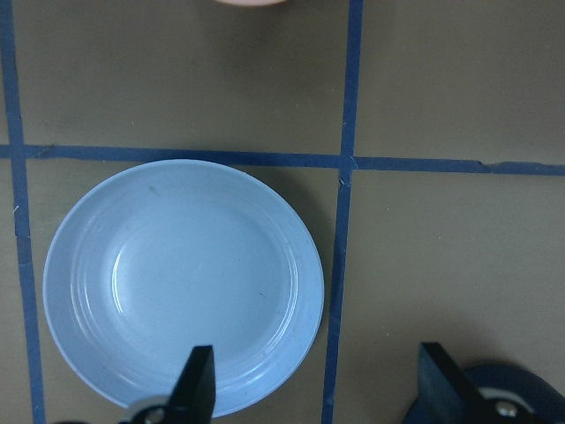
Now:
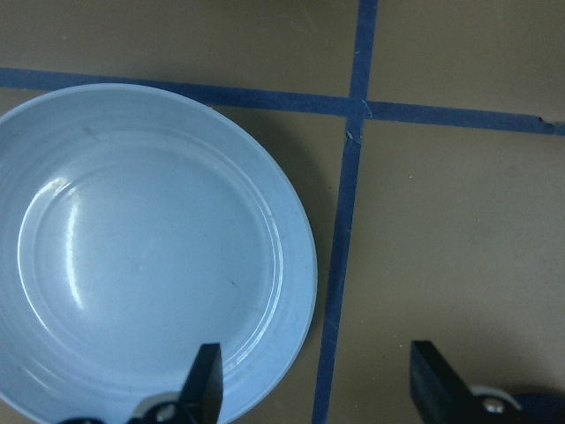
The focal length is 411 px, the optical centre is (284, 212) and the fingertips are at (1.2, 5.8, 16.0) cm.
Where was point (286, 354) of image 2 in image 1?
[303, 344]
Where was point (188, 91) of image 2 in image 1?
[223, 157]
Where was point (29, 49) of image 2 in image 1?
[106, 132]
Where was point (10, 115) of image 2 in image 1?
[101, 185]
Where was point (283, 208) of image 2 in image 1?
[297, 238]
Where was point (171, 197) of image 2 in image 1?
[213, 233]
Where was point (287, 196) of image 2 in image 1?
[299, 229]
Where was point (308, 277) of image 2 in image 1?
[317, 286]
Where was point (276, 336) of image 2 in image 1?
[295, 331]
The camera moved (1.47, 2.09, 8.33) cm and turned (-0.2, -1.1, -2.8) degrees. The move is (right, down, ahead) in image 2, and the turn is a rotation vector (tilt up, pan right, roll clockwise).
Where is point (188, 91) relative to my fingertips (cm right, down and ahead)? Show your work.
In image 1: (223, 157)
Lens distortion: small
Corrected for the turn = (223, 157) rotated by (0.2, 1.1, 2.8) degrees = (234, 153)
Parallax in y = 153 - 91 = 62 px
Pixels from centre = 153 - 212 = -59 px
Depth = (focal length * move down - pixels from centre * move ahead) / parallax = (411 * 2.09 - (-59) * 8.33) / 62 = (858.99 - (-491.47)) / 62 = 1350.46 / 62 = 21.8 cm
Right of the camera = (x - centre x) * depth / focal length = (188 - 284) * 21.8 / 411 = -5.1 cm
Down from the camera = (y - centre y) * depth / focal length = (91 - 212) * 21.8 / 411 = -6.4 cm
Offset = (right, down, depth) - fingertips = (-5.1, -6.4, 21.8) - (1.2, 5.8, 16.0) = (-6.3, -12.2, 5.8) cm
Would the fingertips close on that exact spot? no
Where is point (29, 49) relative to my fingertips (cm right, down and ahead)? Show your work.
In image 1: (106, 132)
Lens distortion: small
Corrected for the turn = (106, 132) rotated by (0.2, 1.1, 2.8) degrees = (119, 123)
Parallax in x = 119 - 29 = 90 px
Pixels from centre = 119 - 284 = -165 px
Depth = (focal length * move right - pixels from centre * move ahead) / parallax = (411 * 1.47 - (-165) * 8.33) / 90 = (604.17 - (-1374.45)) / 90 = 1978.62 / 90 = 22.0 cm
Right of the camera ~ -13.8 cm
Down from the camera ~ -8.8 cm
Offset = (right, down, depth) - fingertips = (-13.8, -8.8, 22.0) - (1.2, 5.8, 16.0) = (-15.0, -14.6, 6.0) cm
Would the fingertips close on that exact spot? no
